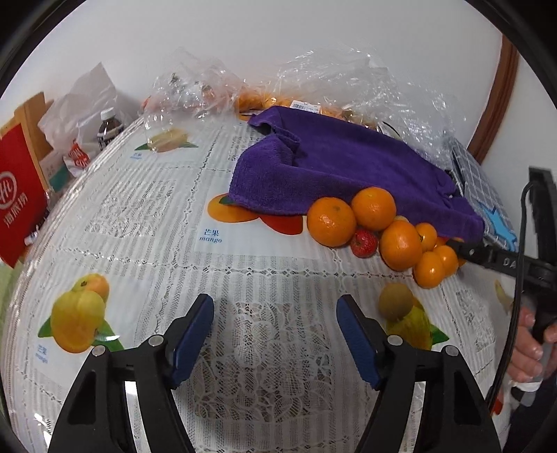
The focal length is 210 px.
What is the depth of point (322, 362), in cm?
11.1
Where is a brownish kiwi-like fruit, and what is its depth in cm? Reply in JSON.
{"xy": [395, 302], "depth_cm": 12.7}
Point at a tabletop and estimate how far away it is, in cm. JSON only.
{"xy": [146, 215], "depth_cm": 16.0}
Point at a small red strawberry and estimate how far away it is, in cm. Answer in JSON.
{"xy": [363, 241], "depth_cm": 16.4}
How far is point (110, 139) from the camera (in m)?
0.280
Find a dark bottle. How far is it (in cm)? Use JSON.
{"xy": [109, 128], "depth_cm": 26.9}
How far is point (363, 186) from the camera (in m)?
0.180
